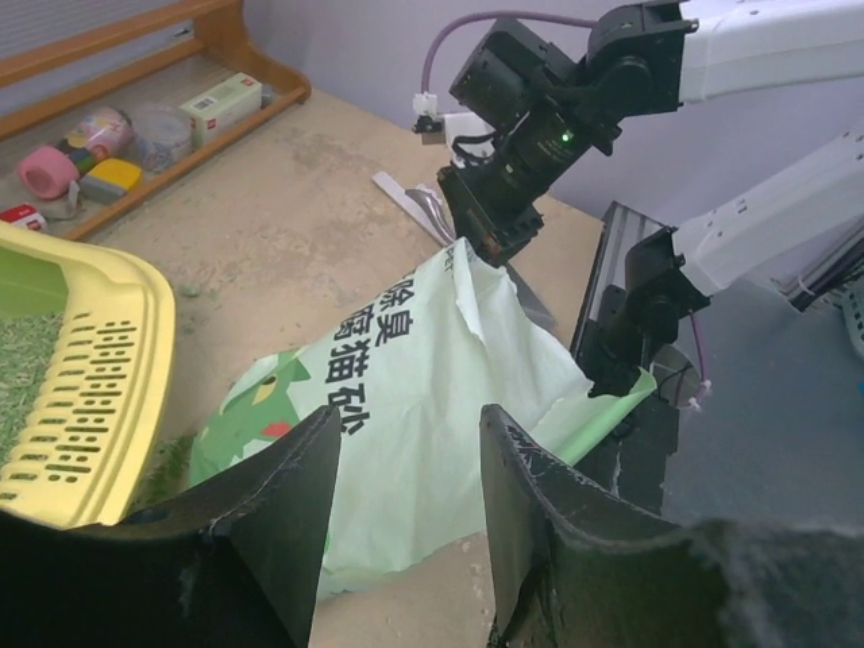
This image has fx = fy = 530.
Is my hand nearer to the litter box located at x=76, y=465 or to the pale-green litter bag located at x=446, y=344? Use a full sentence.
Answer:
Weighing the litter box located at x=76, y=465 against the pale-green litter bag located at x=446, y=344, the one closer to the hand is the pale-green litter bag.
